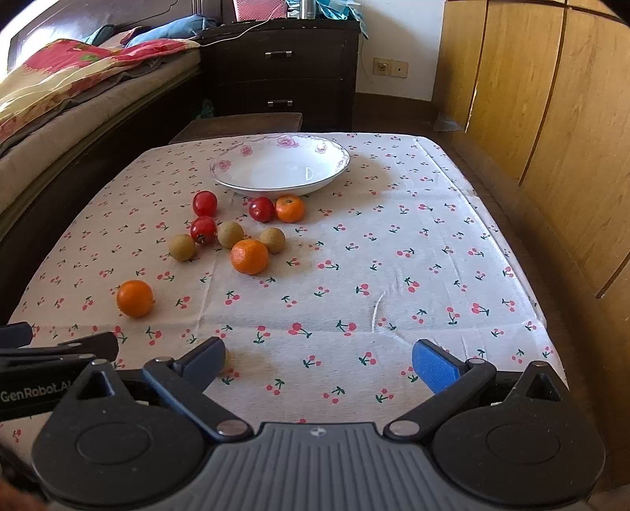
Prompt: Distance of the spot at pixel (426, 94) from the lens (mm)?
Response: around 1241 mm

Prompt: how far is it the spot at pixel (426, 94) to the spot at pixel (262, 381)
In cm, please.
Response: around 156.9 cm

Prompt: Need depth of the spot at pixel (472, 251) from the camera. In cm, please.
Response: around 28.6 cm

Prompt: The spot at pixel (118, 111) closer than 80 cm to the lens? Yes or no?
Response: yes

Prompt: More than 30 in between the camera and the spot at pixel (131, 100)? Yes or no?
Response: no

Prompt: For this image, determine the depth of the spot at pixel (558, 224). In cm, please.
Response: around 54.6 cm

